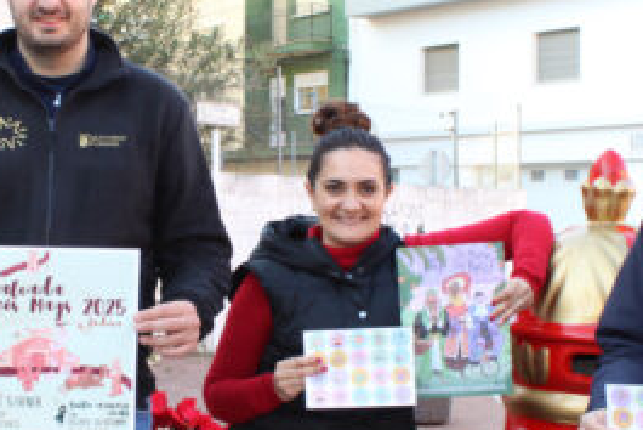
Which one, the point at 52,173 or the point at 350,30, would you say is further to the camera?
the point at 350,30

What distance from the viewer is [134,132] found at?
254cm

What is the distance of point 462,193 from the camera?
19.4 meters

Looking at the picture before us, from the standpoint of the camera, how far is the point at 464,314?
2916 mm

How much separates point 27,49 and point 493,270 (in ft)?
4.37

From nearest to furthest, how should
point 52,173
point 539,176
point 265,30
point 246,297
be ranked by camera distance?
point 52,173 < point 246,297 < point 539,176 < point 265,30

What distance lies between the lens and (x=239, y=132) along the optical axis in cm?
2798

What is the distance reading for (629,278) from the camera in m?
2.65

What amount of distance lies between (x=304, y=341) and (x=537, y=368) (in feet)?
2.47

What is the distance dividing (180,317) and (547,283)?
1.16 m

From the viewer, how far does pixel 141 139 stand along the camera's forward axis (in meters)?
2.55

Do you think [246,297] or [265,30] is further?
[265,30]

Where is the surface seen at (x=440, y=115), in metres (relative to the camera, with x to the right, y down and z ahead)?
(2.80, -2.37, 26.62)

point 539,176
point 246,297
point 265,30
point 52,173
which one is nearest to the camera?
point 52,173

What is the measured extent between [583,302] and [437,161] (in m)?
16.5

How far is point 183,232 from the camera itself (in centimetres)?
263

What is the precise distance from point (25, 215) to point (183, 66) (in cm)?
1917

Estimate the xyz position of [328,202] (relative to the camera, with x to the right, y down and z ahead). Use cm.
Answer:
(2, -3, 293)

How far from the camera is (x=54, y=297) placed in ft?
7.79

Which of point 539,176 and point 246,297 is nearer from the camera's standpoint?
point 246,297

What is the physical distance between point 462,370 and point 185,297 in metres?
0.81

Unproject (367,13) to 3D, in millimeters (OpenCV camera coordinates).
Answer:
(1132, -5073, 27964)

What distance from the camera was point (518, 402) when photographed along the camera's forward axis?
3206 mm
